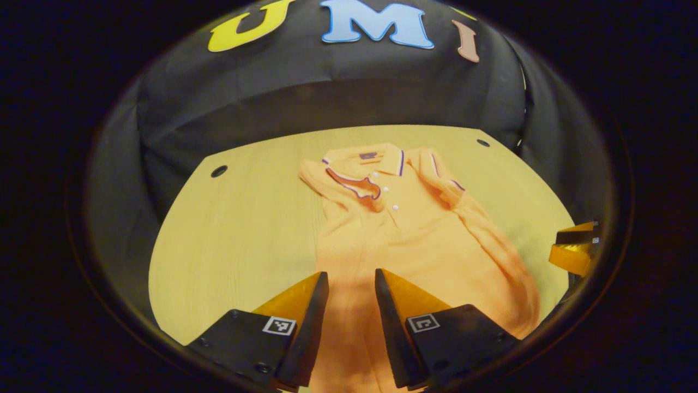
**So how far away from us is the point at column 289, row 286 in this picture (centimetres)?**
19.3 cm

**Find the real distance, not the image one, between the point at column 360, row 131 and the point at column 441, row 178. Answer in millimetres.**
361 mm

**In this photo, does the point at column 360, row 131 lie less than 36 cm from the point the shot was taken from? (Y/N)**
N

